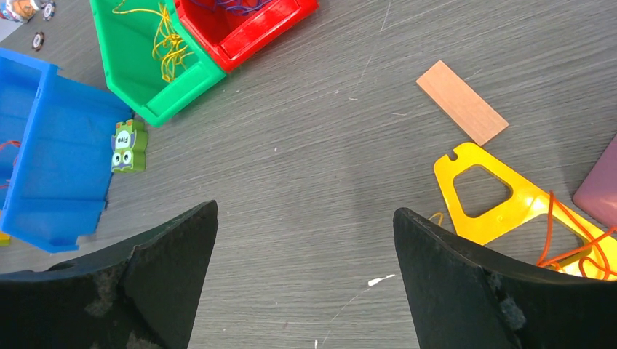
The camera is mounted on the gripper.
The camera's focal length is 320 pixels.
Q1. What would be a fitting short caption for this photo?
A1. Gripper above a cluttered tabletop

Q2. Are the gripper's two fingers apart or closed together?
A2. The two fingers are apart, with a wide gap between them.

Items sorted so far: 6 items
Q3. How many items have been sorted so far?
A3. So far, 6 items have been sorted.

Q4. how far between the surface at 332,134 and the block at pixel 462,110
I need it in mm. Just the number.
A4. 115

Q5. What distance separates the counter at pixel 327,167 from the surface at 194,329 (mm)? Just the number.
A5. 245

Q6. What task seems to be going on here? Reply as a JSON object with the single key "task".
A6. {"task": "sorting small items into bins"}

